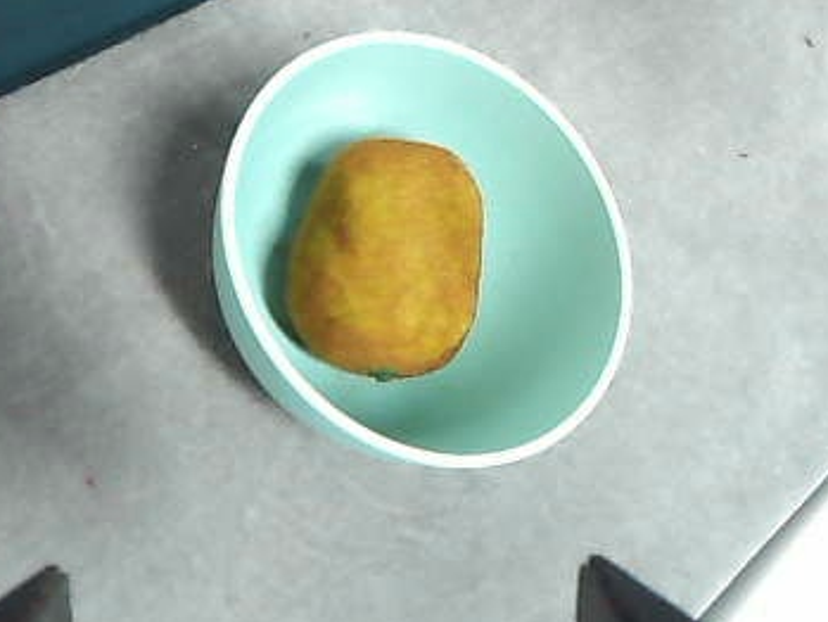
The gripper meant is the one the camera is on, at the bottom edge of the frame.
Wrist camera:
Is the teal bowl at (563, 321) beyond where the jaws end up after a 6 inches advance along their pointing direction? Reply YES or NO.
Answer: YES
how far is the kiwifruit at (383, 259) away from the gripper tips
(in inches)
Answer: 7 inches.
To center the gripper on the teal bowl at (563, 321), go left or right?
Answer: Right, as far as I can tell.
